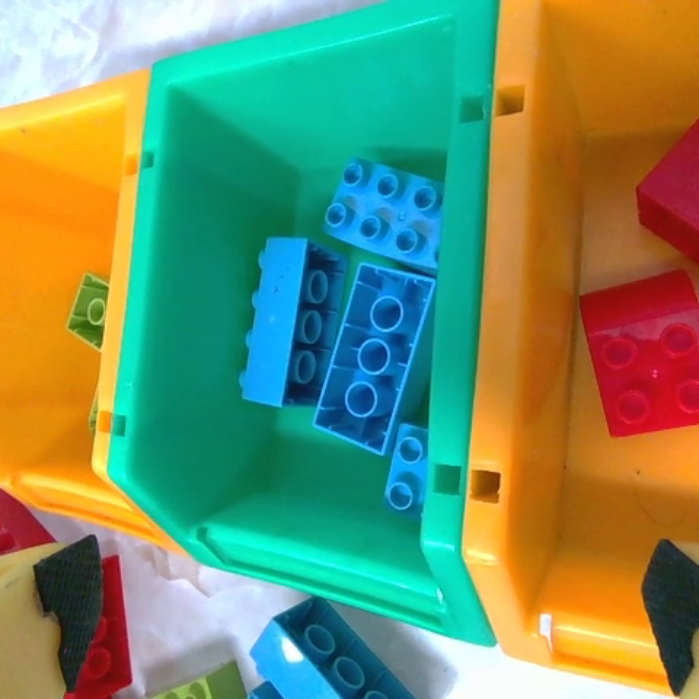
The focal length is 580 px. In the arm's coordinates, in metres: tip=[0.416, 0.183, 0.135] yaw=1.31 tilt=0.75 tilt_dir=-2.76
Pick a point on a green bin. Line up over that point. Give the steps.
Green bin: pixel (194, 262)
Going straight down, the gripper lands at: (460, 532)
Error right in the image ≈ -0.103 m
Error up in the image ≈ 0.082 m
Image right, in the arm's axes = (cos(yaw), sin(yaw)) = (cos(1.31), sin(1.31)) = (0.258, 0.966)
Image up, in the arm's axes = (-sin(yaw), cos(yaw)) = (-0.966, 0.258)
Move = error right × image right + error up × image up = -0.103 × (0.258, 0.966) + 0.082 × (-0.966, 0.258) = (-0.106, -0.078) m
Goal = tip + move = (0.416, 0.183) + (-0.106, -0.078) = (0.310, 0.105) m
Length of the move = √((-0.106)² + (-0.078)²) = 0.132 m
Already lined up (within 0.02 m)? 0.132 ≥ 0.02, so no
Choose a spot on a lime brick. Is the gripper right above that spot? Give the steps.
Lime brick: pixel (88, 309)
Going straight down, the gripper lands at: (460, 532)
Error right in the image ≈ -0.211 m
Error up in the image ≈ 0.084 m
Image right, in the arm's axes = (cos(yaw), sin(yaw)) = (cos(1.31), sin(1.31)) = (0.258, 0.966)
Image up, in the arm's axes = (-sin(yaw), cos(yaw)) = (-0.966, 0.258)
Move = error right × image right + error up × image up = -0.211 × (0.258, 0.966) + 0.084 × (-0.966, 0.258) = (-0.136, -0.182) m
Goal = tip + move = (0.416, 0.183) + (-0.136, -0.182) = (0.280, 0.001) m
Length of the move = √((-0.136)² + (-0.182)²) = 0.227 m
Lined up (within 0.02 m)? 0.227 ≥ 0.02, so no
